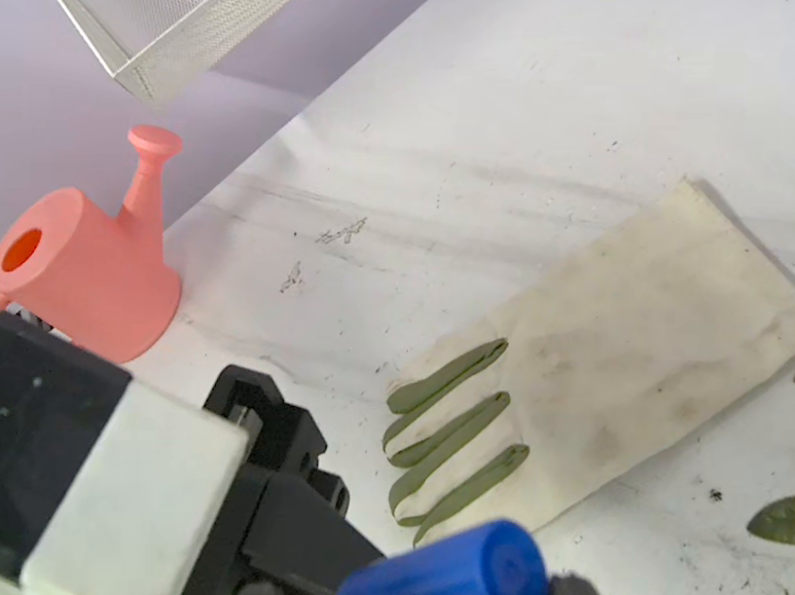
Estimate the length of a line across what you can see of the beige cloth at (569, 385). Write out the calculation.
Actual size ≈ 22.8 cm
Opposite edges: (429, 477), (767, 256)
Size in pixels = √((767 − 429)² + (477 − 256)²) = 404 px
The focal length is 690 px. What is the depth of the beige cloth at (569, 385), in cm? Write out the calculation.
Distance from the camera = focal length × actual size / size in pixels = 690 × 22.8 / 404 = 38.9 cm
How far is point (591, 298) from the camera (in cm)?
42.9
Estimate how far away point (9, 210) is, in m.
0.65
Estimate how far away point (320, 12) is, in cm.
70.6
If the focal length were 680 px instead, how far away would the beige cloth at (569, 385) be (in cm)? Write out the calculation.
Distance from the camera = focal length × actual size / size in pixels = 680 × 22.8 / 404 = 38.4 cm
